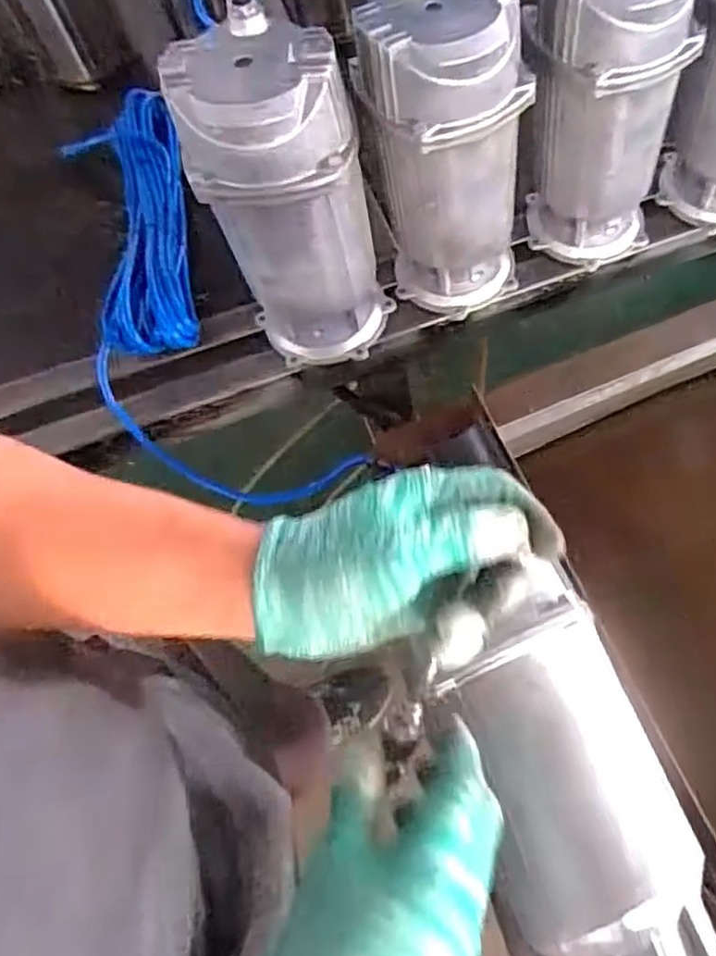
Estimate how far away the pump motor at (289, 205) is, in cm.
61.3
